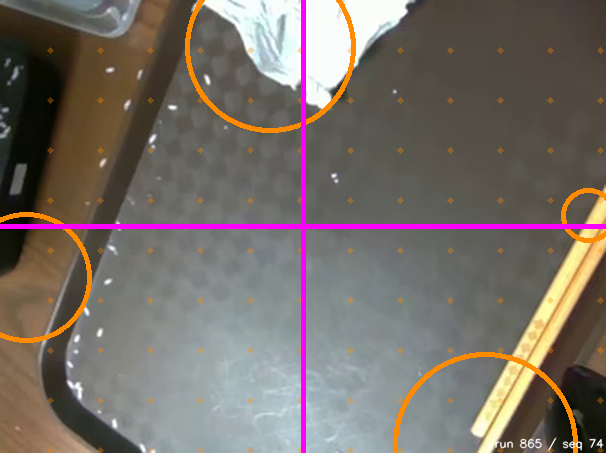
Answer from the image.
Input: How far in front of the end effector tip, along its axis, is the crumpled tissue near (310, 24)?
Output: 277 millimeters
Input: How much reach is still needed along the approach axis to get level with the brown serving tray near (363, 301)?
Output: 222 millimeters
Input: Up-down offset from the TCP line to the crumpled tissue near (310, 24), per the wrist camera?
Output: 26 millimeters up
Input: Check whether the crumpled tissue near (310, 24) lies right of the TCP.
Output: yes
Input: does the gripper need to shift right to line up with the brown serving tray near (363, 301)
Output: yes
